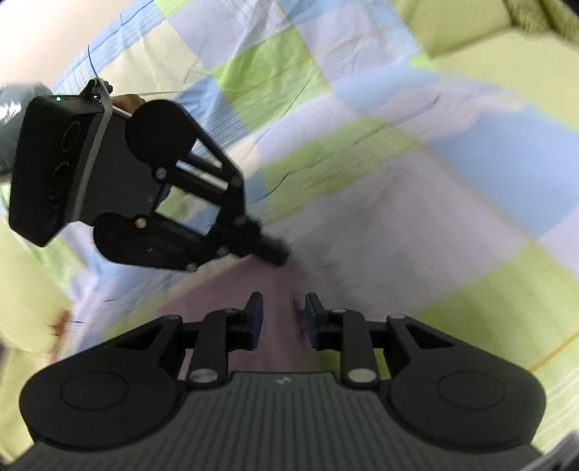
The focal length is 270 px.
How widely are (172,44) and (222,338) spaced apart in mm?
473

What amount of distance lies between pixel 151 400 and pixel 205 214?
1.168 ft

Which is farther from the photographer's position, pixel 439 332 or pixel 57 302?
pixel 57 302

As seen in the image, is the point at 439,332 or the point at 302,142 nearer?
the point at 439,332

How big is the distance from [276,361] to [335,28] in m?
0.495

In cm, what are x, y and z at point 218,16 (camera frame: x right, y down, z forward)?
(-10.9, -36.2, 33.1)

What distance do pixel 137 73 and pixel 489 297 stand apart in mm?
530

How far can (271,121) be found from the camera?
1.464 feet

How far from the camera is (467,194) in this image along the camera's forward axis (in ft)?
0.570

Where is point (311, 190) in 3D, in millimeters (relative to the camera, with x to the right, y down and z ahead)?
(29, -46, 281)

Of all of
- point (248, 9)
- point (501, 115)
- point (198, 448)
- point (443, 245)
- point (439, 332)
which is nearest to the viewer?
point (198, 448)

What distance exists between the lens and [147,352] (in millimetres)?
61

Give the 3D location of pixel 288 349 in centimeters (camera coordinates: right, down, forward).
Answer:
(0.3, 7.8, 17.5)

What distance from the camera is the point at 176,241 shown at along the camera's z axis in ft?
0.500

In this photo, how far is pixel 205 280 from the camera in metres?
0.277

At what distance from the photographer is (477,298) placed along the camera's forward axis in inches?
4.93

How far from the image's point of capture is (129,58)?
1.106 feet

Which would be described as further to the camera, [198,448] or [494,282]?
[494,282]

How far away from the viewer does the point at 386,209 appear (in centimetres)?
21.1

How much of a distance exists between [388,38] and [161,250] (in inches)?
19.98

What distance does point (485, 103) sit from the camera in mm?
228

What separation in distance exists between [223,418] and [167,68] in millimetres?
481

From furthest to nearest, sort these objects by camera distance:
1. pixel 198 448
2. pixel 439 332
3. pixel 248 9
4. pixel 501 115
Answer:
pixel 248 9, pixel 501 115, pixel 439 332, pixel 198 448
